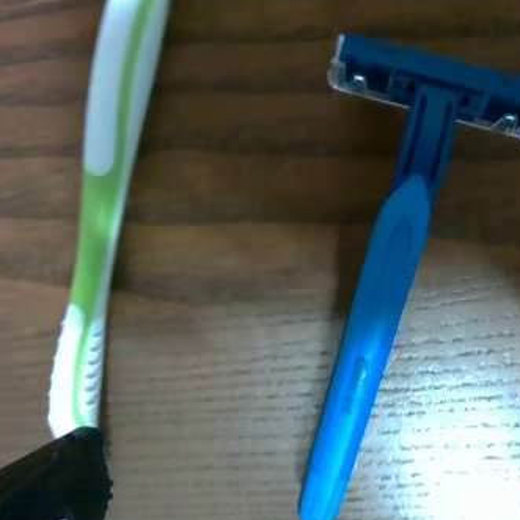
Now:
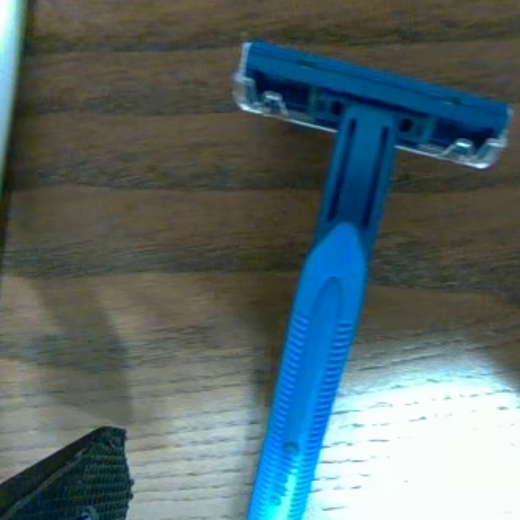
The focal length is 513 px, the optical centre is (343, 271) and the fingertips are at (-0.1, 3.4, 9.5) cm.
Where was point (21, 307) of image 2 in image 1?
[143, 250]
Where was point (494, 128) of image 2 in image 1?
out of view
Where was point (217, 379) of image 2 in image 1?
[296, 314]
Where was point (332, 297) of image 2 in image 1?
[403, 235]
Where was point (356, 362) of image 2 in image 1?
[413, 302]
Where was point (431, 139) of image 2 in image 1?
[484, 113]
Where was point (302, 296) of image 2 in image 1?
[378, 233]
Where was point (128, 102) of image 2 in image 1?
[239, 84]
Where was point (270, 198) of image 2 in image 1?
[349, 162]
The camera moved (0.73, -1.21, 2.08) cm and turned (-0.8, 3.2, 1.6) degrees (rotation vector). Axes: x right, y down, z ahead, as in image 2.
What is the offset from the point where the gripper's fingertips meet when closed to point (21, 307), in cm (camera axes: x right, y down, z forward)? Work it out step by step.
Same point in image 1: (143, 250)
Lens distortion: small
Corrected for the turn = (143, 250) rotated by (0.8, -3.2, -1.6) degrees = (108, 248)
Disparity in x = 108 − 21 = 87 px
Pixels from centre = 108 − 343 = -235 px
Depth = (focal length × move right − pixels from centre × move ahead) / disparity = (513 × 0.73 − (-235) × 2.08) / 87 = (374.49 − (-488.8)) / 87 = 863.29 / 87 = 9.9 cm
Right of the camera = (x − centre x) × depth / focal length = (21 − 343) × 9.9 / 513 = -6.2 cm
Down from the camera = (y − centre y) × depth / focal length = (307 − 271) × 9.9 / 513 = 0.7 cm
Offset = (right, down, depth) − fingertips = (-6.2, 0.7, 9.9) − (-0.1, 3.4, 9.5) = (-6.1, -2.7, 0.4) cm
Would the fingertips close on that exact spot? no
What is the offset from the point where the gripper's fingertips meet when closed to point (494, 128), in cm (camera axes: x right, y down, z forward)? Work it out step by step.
Same point in image 1: out of view, so can't triangulate
Depth ≈ 7.6 cm
Right of the camera = (x − centre x) × depth / focal length = (494 − 343) × 7.6 / 513 = 2.2 cm
Down from the camera = (y − centre y) × depth / focal length = (128 − 271) × 7.6 / 513 = -2.1 cm
Offset = (right, down, depth) − fingertips = (2.2, -2.1, 7.6) − (-0.1, 3.4, 9.5) = (2.3, -5.5, -1.9) cm
Would the fingertips close on that exact spot? no
